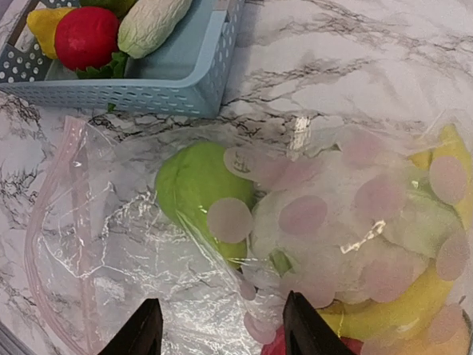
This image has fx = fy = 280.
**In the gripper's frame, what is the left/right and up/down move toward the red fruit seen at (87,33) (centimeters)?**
Go 13.2 cm to the left and 10.7 cm up.

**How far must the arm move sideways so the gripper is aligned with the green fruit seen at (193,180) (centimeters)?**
Approximately 1.6 cm to the left.

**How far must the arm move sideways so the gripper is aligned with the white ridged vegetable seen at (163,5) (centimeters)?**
Approximately 5.6 cm to the left.

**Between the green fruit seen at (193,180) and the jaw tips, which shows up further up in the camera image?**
The green fruit seen at (193,180) is further up in the camera image.

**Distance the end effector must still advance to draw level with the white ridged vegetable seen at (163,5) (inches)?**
Close to 9.0 in.

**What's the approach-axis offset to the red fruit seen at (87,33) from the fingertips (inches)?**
Close to 8.2 in.

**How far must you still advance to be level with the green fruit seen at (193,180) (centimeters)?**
Still 8.3 cm.

